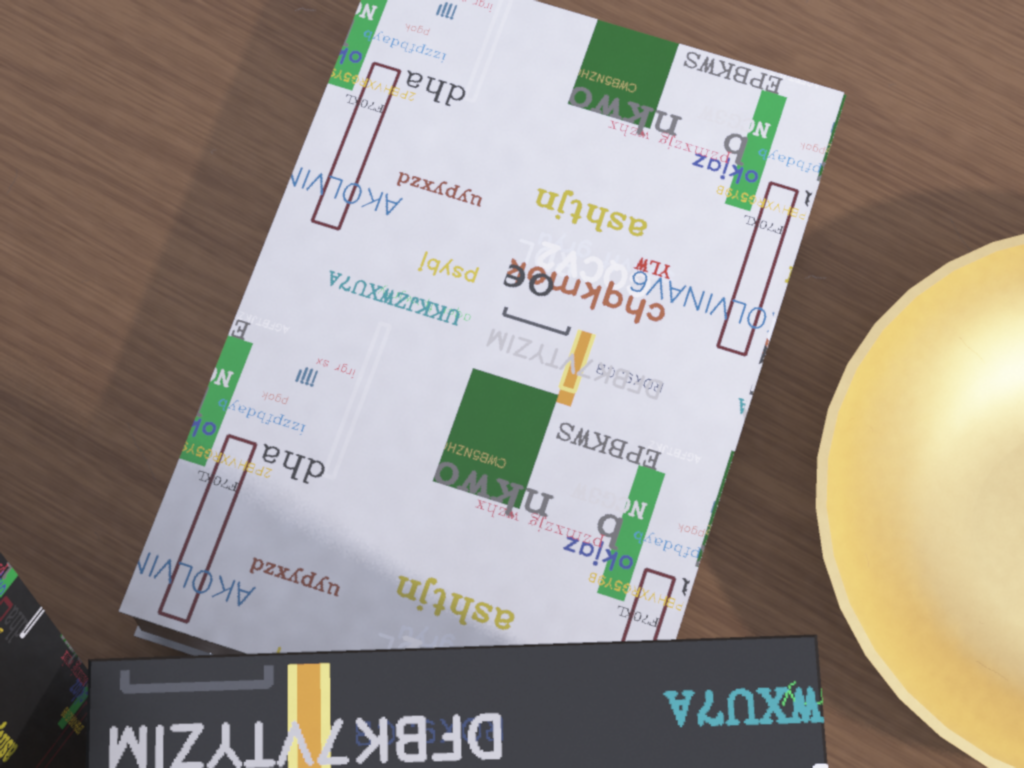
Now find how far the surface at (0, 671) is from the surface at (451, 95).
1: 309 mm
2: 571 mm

1

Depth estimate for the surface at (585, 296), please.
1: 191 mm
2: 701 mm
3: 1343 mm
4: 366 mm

2

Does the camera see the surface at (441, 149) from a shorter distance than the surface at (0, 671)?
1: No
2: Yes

1

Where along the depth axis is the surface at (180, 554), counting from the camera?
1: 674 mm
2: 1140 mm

1

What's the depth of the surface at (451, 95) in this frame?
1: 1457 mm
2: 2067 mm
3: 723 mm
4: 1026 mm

3

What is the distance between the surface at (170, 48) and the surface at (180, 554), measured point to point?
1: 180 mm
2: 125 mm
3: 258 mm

1

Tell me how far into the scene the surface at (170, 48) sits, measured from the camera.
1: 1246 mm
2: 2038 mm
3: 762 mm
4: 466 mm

3

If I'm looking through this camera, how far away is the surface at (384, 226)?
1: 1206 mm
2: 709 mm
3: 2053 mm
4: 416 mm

2

